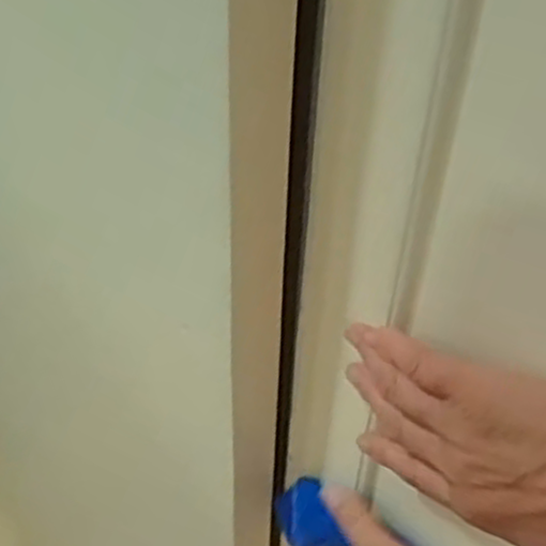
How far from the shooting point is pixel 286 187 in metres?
0.44

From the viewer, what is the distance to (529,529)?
35.9 centimetres

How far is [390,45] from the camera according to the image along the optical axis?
1.238 feet

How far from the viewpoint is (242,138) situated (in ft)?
1.39

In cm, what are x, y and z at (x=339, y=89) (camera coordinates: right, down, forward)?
(3.0, -8.6, 40.4)

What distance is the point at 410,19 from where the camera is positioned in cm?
36.5

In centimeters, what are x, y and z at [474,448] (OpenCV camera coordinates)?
(8.9, 7.9, 36.3)

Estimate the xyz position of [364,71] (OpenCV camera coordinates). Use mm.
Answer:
(40, -91, 392)

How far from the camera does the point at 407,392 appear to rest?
390 mm

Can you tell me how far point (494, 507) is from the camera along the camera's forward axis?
36.4 cm

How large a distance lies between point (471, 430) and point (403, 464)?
74 mm

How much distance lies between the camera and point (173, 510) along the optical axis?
124.0 cm

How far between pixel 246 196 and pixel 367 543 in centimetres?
22.3

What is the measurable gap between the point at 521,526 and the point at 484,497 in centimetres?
2.0

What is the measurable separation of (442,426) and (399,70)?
16.3 centimetres

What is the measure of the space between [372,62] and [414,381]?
148 millimetres

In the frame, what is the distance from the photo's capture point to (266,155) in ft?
1.40

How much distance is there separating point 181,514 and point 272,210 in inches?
35.37
